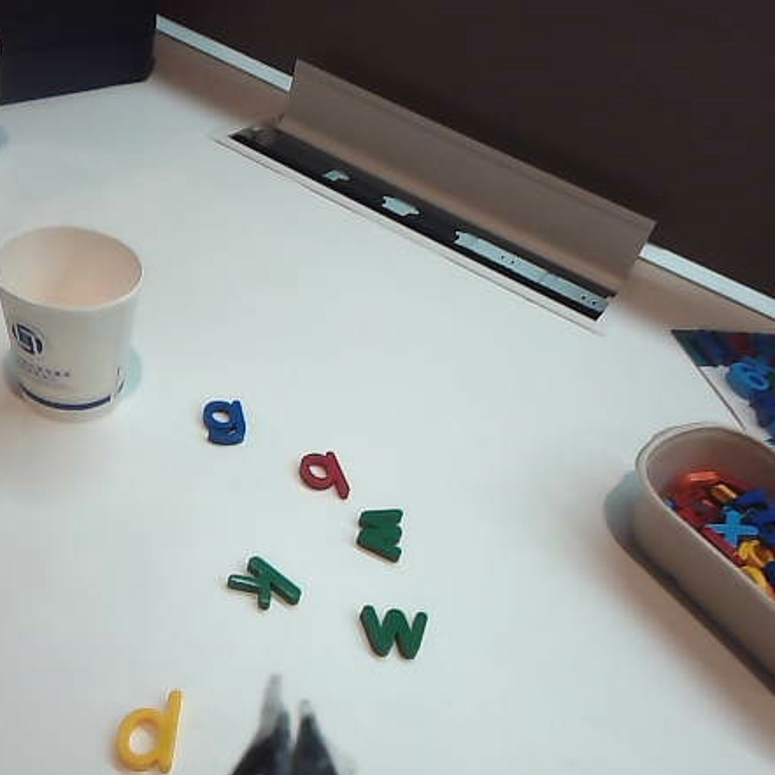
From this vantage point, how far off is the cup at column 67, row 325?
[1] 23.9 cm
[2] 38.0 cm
[2] 38.0 cm

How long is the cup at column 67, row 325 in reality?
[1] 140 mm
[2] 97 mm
[2] 97 mm

